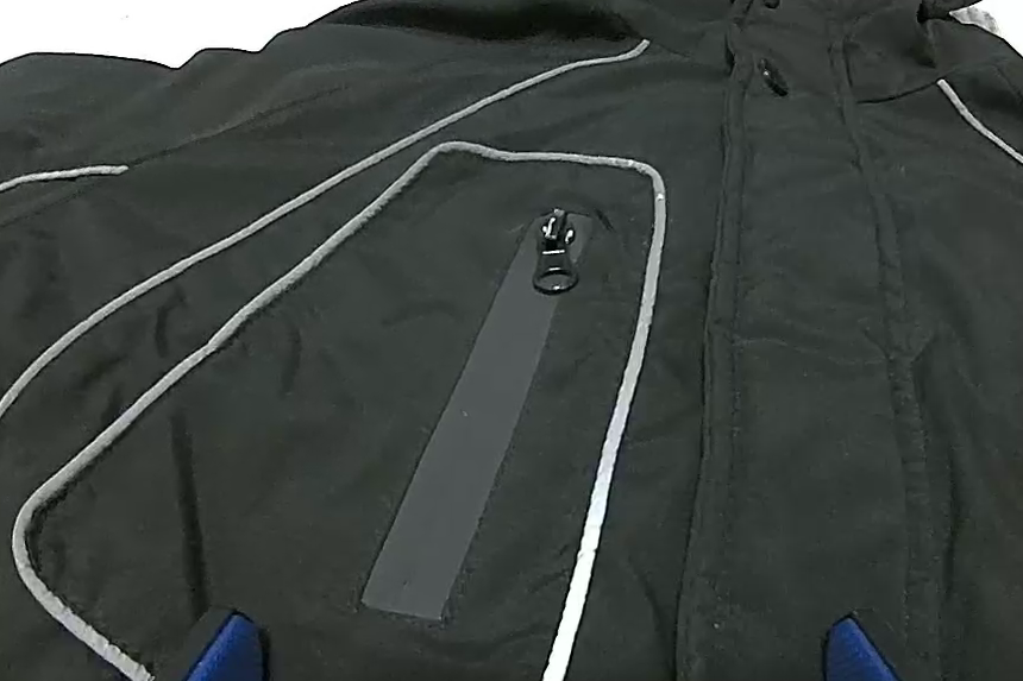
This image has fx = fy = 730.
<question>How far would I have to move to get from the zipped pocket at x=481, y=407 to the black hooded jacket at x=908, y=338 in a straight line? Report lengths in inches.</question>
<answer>about 3.5 in</answer>
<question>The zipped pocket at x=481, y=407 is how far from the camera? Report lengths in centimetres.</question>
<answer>about 13.6 cm</answer>
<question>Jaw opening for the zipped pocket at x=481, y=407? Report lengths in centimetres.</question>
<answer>about 1.4 cm</answer>
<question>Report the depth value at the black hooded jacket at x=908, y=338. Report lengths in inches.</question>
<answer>about 5.5 in</answer>
